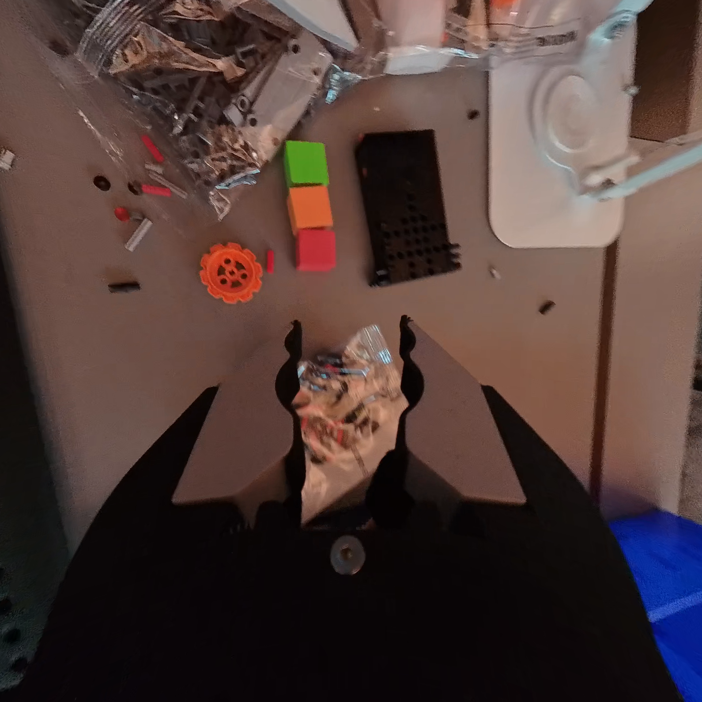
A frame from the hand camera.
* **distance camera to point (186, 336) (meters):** 0.210
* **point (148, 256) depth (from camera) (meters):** 0.197
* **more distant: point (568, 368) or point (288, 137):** point (568, 368)
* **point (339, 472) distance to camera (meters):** 0.248
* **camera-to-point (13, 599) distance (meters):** 0.181
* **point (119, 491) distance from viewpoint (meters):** 0.062
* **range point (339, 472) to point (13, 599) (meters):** 0.215
